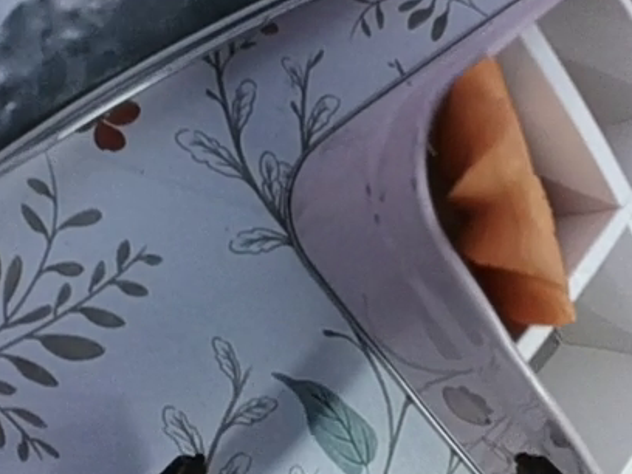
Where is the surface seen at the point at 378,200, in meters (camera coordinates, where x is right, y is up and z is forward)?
(0.009, 0.005, 0.077)

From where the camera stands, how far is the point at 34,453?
0.325ft

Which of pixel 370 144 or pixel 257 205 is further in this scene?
pixel 257 205

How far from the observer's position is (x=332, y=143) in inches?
4.57

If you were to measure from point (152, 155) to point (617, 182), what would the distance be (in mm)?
98

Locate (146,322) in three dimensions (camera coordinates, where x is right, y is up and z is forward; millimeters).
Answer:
(-37, -19, 110)

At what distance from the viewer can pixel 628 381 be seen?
0.354 feet

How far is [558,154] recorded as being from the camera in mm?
94

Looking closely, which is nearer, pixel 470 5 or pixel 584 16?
pixel 584 16

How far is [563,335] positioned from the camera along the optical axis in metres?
0.128

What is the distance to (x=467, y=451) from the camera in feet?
0.432

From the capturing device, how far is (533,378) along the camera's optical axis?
7.4cm

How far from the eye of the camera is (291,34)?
12.5cm

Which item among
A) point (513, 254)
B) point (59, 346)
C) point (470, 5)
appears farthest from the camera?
point (470, 5)

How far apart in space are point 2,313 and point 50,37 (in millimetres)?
61

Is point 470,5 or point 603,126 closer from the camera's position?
point 603,126

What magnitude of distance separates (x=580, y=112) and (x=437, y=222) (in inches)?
1.75

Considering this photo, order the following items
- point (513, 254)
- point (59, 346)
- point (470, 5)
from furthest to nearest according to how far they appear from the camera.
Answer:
point (470, 5) → point (59, 346) → point (513, 254)

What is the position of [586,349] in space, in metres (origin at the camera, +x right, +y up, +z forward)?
(0.069, -0.030, 0.122)

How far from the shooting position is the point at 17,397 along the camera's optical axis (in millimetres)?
99

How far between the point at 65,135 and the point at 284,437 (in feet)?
0.278

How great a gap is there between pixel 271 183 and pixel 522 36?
64 millimetres

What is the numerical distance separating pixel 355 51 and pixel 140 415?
4.05 inches
